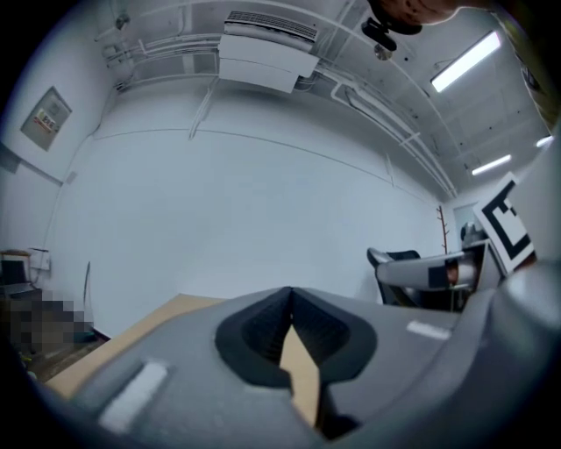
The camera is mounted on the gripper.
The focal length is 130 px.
Between pixel [176, 231] and pixel [318, 235], the one more in the foreground is pixel [176, 231].
The estimated depth of pixel [234, 213] from the camera is 94.5 centimeters.
Of pixel [310, 143] and pixel [192, 167], the one sitting further away is pixel [310, 143].
Of the pair pixel [342, 117] and pixel [269, 107], the one farther out is pixel [342, 117].
Between pixel [192, 167] and pixel [269, 107], the distance is 116.3 centimeters.
Pixel [318, 235] and pixel [310, 143] are 101.3 centimeters apart.
